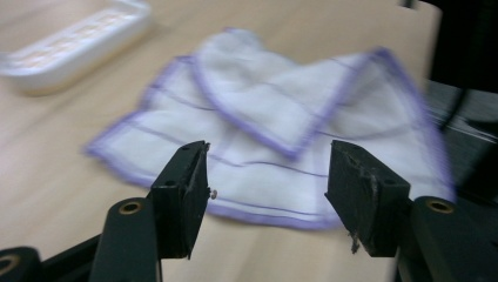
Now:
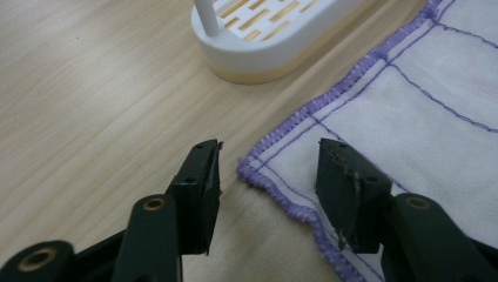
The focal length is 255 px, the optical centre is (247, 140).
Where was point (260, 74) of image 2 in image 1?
[44, 87]
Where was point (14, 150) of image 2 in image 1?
out of view
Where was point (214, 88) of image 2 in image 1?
[16, 99]
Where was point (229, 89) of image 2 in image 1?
[27, 99]
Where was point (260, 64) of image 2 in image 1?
[40, 81]
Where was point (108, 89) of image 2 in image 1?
out of view
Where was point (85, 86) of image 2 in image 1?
out of view
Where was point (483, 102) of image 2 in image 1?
[158, 91]
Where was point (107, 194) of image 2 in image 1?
out of view
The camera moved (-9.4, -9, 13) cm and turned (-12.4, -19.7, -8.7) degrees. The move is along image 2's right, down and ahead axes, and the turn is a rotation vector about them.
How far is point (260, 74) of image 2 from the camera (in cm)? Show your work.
Match in image 1: (44, 87)
Lens distortion: small
Without the rotation = (44, 87) rotated by (12.4, 19.7, 8.7) degrees = (163, 19)
Disparity in x = 163 - 260 = -97 px
Pixels from centre = 163 - 247 = -84 px
Depth = (focal length · move right - pixels from centre · move ahead) / disparity = (255 · (-9.4) - (-84) · 13) / (-97) = (-2397 - (-1092)) / (-97) = -1305 / (-97) = 13.5 cm
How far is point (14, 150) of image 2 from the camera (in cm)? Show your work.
Match in image 1: out of view, so can't triangulate
Depth ≈ 14.7 cm
